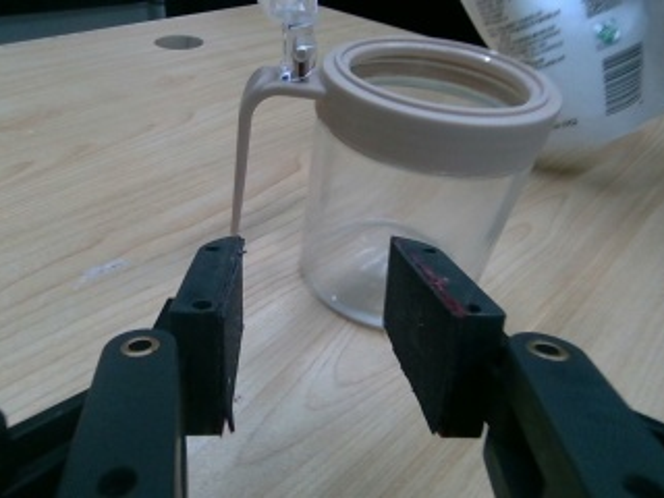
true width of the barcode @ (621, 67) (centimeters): 2.0
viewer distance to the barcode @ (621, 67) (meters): 0.246
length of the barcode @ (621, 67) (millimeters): 31
